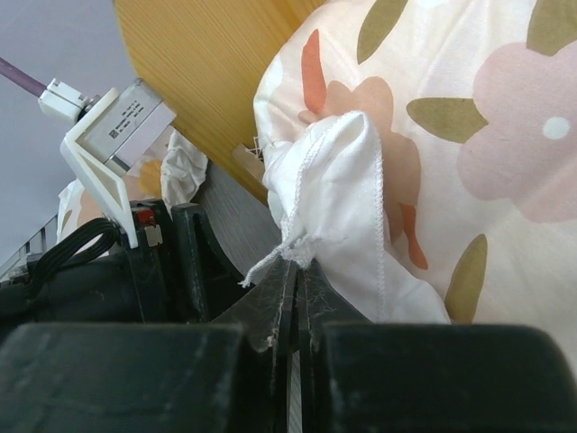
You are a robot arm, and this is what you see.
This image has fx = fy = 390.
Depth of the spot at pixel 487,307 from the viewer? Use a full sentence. From the viewpoint of this photo, the spot at pixel 487,307 is 128 mm away.
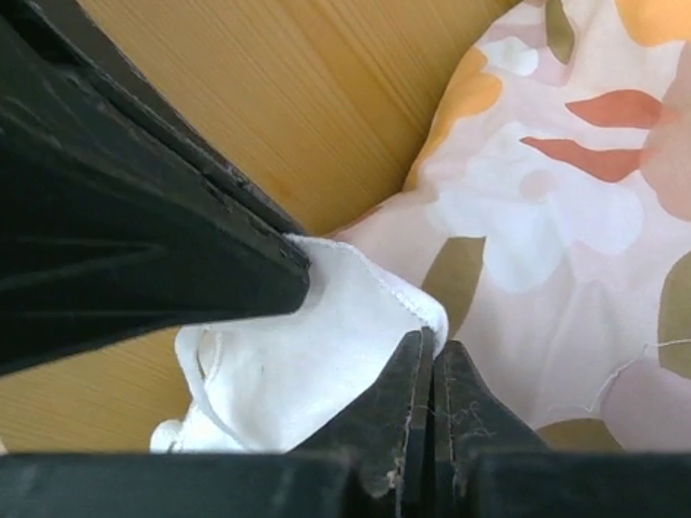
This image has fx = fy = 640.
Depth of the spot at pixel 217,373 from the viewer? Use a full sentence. From the viewpoint of this photo, the spot at pixel 217,373 is 180 mm away.
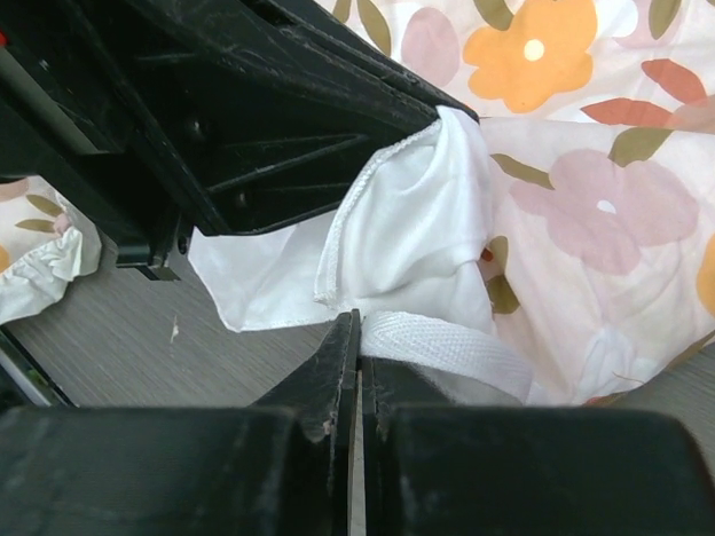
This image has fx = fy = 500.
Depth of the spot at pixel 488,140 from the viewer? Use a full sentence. From the viewpoint of this photo, the spot at pixel 488,140 is 208 mm away.
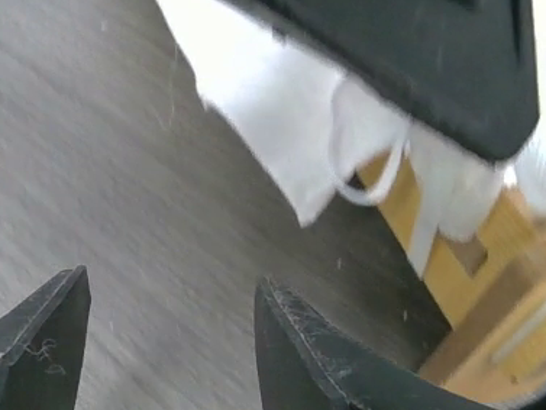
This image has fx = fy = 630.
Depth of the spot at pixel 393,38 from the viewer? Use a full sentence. From the viewpoint of this photo, the spot at pixel 393,38 is 127 mm away.
